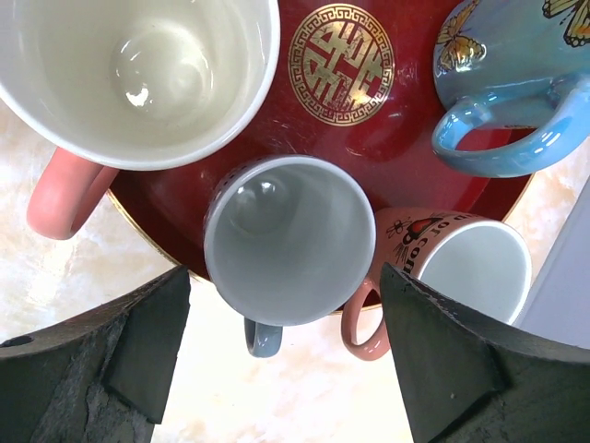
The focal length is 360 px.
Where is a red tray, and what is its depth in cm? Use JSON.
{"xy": [370, 125], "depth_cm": 23.2}
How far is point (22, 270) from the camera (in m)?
0.197
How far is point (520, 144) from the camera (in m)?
0.155
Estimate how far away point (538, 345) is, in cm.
7.2
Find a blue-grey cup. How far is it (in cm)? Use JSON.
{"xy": [289, 223], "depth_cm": 20.4}
